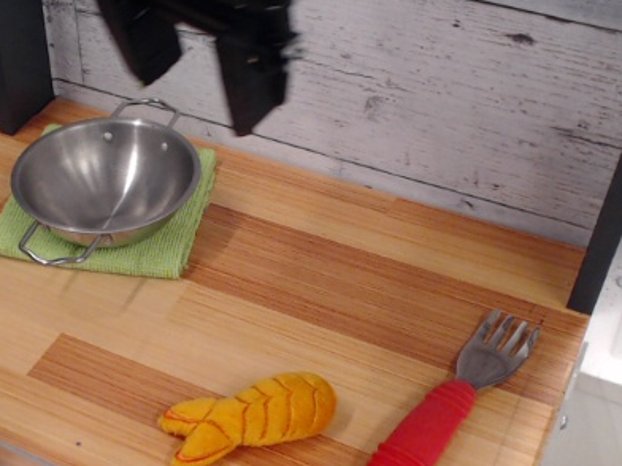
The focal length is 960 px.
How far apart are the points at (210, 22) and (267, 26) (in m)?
0.03
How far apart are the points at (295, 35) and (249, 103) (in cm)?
3.3
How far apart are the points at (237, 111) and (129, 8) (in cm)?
6.1
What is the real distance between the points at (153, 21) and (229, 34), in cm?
6.5
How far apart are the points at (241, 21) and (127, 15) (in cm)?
6.4
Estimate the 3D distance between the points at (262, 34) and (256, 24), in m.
0.006
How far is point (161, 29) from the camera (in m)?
0.40
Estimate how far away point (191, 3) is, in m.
0.36
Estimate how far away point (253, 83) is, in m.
0.35
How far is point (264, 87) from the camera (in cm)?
37.3
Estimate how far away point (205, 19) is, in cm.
35.4
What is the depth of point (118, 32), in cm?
38.8
